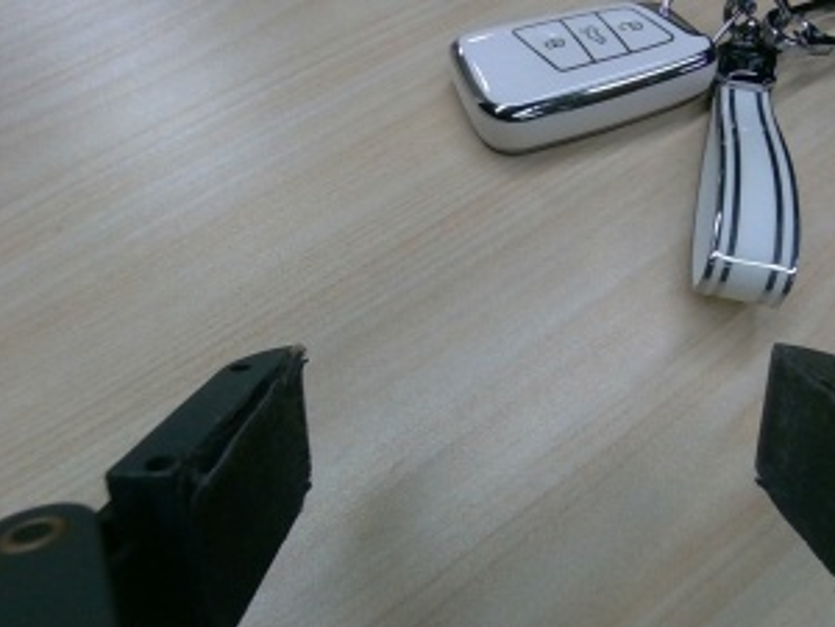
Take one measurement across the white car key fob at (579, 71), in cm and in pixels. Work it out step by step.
True size ≈ 6.6 cm
Endpoints: (463, 101), (709, 39)
Size in the image = sqrt((709 - 463)^2 + (101 - 39)^2) = 254 px
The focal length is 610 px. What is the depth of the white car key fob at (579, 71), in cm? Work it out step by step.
Depth = focal length * true size / size in the image = 610 * 6.6 / 254 = 15.9 cm
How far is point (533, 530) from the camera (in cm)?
11.4
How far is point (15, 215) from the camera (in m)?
0.15
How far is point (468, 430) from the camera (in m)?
0.12
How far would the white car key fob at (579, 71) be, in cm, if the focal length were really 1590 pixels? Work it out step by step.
Depth = focal length * true size / size in the image = 1590 * 6.6 / 254 = 41.3 cm
